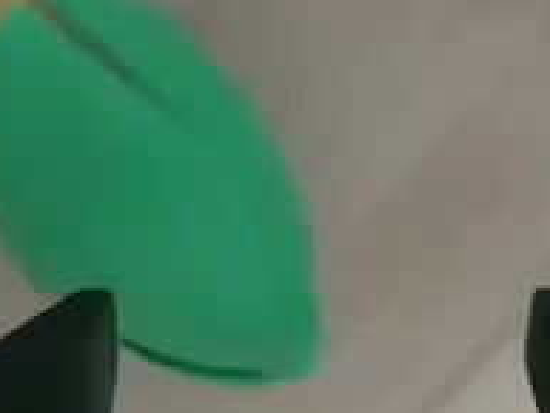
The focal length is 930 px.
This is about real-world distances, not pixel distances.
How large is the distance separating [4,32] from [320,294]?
9.6 cm

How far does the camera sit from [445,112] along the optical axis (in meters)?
0.205

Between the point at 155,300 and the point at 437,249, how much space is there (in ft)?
0.255

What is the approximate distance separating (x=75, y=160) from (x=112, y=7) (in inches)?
1.03

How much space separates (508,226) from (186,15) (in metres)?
0.093

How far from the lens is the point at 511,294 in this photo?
0.225m

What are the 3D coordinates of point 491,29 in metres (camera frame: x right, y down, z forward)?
(0.047, -0.039, 0.203)

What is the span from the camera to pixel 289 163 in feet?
0.639

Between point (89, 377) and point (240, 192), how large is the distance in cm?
7.5

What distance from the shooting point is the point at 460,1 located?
19.8 cm

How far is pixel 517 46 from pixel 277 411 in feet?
0.322

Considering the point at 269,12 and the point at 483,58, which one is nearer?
the point at 269,12

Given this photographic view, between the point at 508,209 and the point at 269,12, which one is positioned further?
the point at 508,209

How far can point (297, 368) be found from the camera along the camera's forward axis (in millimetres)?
182

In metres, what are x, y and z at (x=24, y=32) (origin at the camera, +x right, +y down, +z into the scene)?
(-0.039, -0.027, 0.142)

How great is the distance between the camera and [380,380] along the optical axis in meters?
0.219

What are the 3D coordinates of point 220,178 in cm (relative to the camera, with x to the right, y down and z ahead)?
(-1.0, -0.5, 16.1)

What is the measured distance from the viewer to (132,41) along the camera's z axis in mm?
152

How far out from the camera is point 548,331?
4.04 inches

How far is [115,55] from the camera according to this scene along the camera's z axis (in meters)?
0.150
